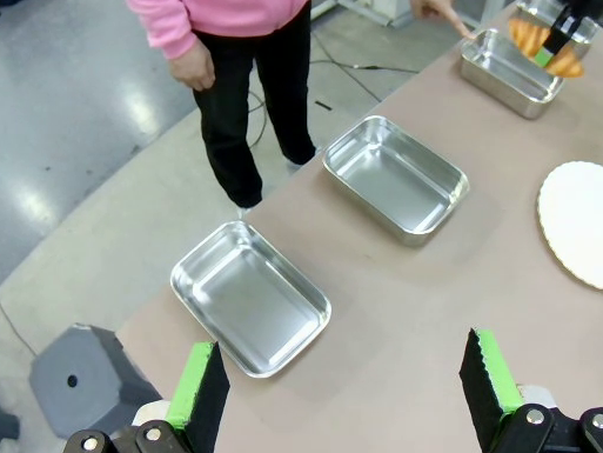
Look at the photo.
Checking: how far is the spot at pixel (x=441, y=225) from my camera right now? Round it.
Around 58 cm.

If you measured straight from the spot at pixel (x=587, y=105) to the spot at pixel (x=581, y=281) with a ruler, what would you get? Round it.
The distance is about 38 cm.

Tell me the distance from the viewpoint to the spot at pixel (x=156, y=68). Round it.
About 218 cm.

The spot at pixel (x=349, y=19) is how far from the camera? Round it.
That's 222 cm.

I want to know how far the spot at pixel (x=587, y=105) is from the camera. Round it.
The spot at pixel (x=587, y=105) sits about 67 cm away.

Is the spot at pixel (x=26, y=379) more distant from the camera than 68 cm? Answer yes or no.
Yes

